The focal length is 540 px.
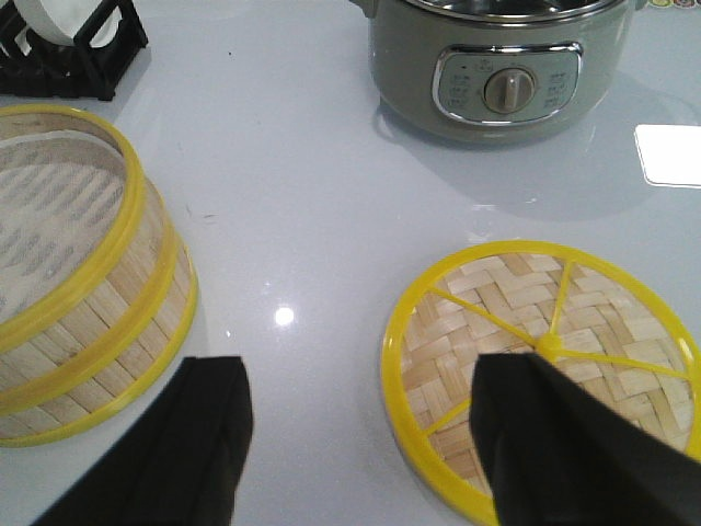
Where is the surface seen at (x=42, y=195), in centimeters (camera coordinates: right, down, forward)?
(-22.6, -4.1, 40.4)

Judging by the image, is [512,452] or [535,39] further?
[535,39]

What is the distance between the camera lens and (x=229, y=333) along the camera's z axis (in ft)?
1.400

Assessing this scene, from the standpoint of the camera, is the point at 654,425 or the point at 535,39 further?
the point at 535,39

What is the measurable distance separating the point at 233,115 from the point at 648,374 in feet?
1.503

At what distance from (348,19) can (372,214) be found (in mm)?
328

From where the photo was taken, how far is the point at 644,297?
0.401 metres

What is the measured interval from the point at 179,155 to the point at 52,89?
19.4 centimetres

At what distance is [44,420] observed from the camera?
36.0 cm

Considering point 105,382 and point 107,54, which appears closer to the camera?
point 105,382

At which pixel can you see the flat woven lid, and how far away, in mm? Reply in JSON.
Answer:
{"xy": [598, 320], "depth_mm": 379}

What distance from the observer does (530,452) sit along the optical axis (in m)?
0.084

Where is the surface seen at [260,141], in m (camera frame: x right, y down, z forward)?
(-0.090, -0.113, 0.562)

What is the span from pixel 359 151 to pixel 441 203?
0.105 m

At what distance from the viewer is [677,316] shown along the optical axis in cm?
41.5

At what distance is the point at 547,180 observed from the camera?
50.4 cm

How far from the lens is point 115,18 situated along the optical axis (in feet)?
2.053

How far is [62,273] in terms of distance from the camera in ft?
1.174
